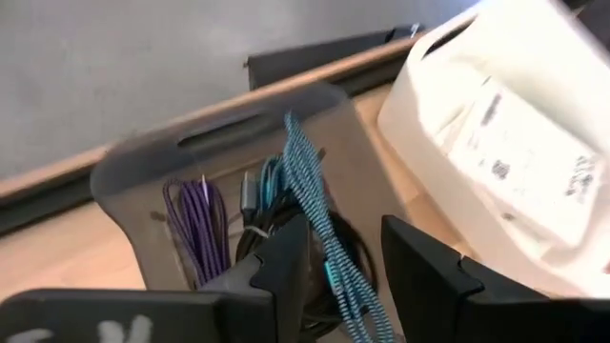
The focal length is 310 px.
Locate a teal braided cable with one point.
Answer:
(304,186)

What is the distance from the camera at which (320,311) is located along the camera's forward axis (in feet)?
0.61

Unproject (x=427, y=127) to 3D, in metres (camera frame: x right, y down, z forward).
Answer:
(0.079, -0.032, 0.204)

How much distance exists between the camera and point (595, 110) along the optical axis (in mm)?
229

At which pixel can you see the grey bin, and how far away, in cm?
(143, 181), 21.3 cm

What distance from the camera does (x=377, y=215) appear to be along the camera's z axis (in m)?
0.24

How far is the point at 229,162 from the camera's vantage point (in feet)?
0.74

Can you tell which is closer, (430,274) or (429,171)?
(430,274)

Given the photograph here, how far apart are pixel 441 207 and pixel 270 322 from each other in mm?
222

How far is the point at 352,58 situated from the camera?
0.819ft

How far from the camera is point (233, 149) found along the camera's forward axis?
0.23 meters

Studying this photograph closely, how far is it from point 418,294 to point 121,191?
8.15 inches

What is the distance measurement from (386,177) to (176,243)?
163mm

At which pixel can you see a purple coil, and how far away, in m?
(194,224), 0.205 m

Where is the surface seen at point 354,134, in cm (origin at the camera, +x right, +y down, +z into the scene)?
(3.8, -3.2, 25.0)

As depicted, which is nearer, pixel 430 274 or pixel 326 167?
pixel 430 274

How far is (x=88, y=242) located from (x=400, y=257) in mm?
208

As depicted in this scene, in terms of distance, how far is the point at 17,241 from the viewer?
196 millimetres

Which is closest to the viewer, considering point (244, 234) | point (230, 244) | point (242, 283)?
point (242, 283)

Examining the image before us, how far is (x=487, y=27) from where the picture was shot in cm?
23.6
